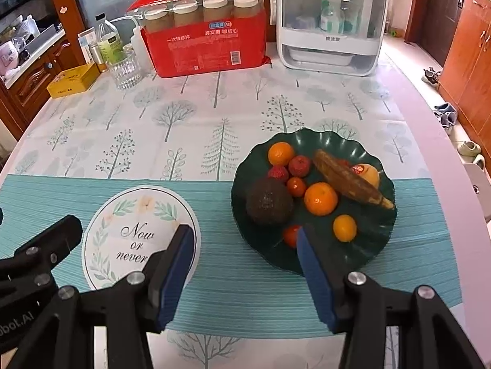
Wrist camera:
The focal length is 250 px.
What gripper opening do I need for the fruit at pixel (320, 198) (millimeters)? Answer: 46 mm
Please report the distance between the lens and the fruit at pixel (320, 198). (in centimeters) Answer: 30.9 cm
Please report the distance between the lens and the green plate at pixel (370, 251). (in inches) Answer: 10.8 in
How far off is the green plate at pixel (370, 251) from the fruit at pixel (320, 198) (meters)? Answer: 0.099 m
